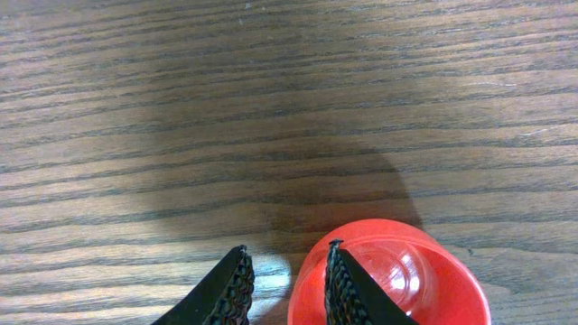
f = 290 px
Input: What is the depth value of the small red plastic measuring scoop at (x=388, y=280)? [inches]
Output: The camera is 4.7in from the small red plastic measuring scoop at (x=388, y=280).
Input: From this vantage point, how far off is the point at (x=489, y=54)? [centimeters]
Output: 12.2cm.
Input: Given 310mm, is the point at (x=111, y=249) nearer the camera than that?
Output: Yes
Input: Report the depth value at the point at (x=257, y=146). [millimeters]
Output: Approximately 125mm.
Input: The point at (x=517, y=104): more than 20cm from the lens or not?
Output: No
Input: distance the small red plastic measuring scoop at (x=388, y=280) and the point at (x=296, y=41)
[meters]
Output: Straight line: 0.106m.
